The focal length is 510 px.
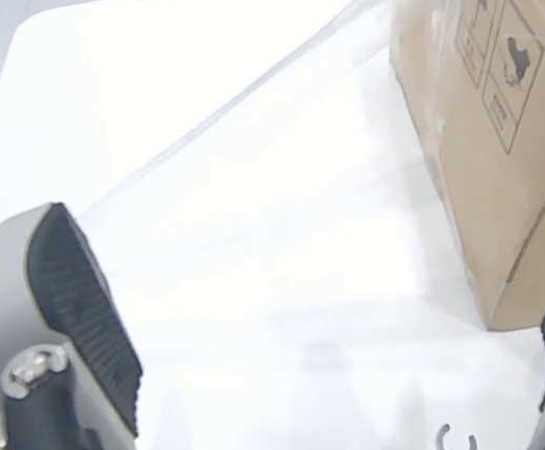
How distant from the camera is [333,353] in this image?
0.26 metres

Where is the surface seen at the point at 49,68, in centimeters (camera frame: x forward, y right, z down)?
(44.0, -18.9, -13.3)

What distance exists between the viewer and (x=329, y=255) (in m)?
0.29

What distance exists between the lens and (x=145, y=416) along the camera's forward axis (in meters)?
0.26

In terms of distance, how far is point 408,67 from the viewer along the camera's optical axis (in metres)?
0.33

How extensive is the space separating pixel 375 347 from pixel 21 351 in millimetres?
205

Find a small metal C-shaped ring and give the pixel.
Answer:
[457,444]

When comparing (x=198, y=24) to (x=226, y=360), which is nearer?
(x=226, y=360)

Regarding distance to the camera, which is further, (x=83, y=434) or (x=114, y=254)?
(x=114, y=254)

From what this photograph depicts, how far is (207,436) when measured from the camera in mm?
248

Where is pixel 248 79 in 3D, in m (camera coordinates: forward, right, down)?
(0.394, -0.018, -0.113)

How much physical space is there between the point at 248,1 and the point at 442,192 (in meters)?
0.27

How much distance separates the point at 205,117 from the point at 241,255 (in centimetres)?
12.1

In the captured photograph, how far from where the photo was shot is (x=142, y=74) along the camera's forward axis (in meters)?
0.42

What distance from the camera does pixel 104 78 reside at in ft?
1.38

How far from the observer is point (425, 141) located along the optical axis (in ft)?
1.03

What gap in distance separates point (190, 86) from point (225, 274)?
0.17m
